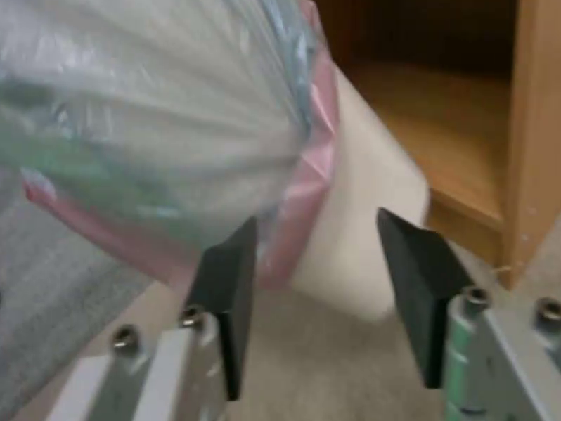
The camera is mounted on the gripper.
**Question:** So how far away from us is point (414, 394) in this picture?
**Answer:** 13.8 in

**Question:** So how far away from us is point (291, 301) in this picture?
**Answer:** 18.8 in

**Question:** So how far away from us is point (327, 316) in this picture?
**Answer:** 17.6 in

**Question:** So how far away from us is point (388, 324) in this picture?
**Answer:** 16.1 in

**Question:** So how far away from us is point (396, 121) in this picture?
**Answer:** 20.2 in

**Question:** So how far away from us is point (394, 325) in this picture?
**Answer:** 16.0 in

